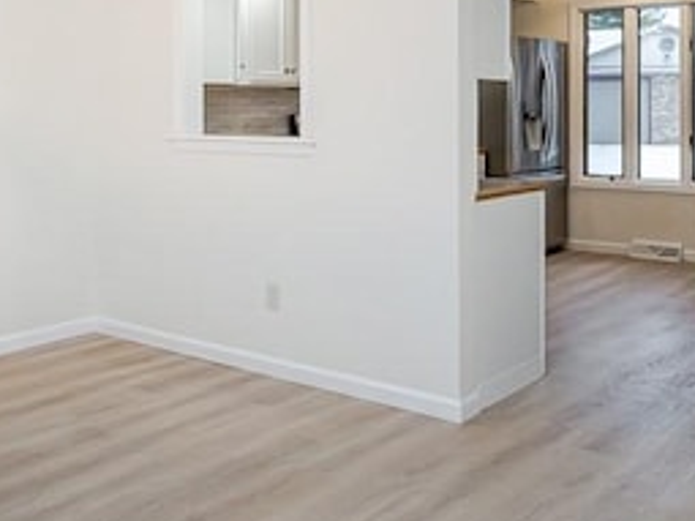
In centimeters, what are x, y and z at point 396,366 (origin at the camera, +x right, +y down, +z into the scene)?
(21, 44, 406)

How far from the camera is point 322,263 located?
4.26 m

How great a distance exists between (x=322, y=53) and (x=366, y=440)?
65.1 inches

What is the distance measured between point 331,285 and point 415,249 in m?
0.50

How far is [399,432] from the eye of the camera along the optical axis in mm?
3772

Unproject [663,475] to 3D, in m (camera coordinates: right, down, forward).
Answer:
(1.08, 0.72, 3.30)

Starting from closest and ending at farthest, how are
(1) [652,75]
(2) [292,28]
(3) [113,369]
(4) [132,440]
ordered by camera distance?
(4) [132,440] < (3) [113,369] < (2) [292,28] < (1) [652,75]

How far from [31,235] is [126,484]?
6.98 ft

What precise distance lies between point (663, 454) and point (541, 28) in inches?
206

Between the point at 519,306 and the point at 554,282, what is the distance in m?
2.58

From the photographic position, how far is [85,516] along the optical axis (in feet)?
10.1

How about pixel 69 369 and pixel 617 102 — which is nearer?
pixel 69 369

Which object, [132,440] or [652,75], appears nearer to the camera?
[132,440]

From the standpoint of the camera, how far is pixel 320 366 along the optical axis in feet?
14.2

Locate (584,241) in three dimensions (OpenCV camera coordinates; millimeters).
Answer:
(2027, -175, 8076)

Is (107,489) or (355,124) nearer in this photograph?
(107,489)

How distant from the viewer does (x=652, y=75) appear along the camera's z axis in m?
7.66

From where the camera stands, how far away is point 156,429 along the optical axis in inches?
151

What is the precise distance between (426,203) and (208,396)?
4.26ft

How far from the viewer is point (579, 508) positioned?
10.1 ft

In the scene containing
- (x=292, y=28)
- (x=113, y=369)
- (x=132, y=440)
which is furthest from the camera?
(x=292, y=28)

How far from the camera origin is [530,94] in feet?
24.1

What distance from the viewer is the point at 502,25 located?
4.05 m
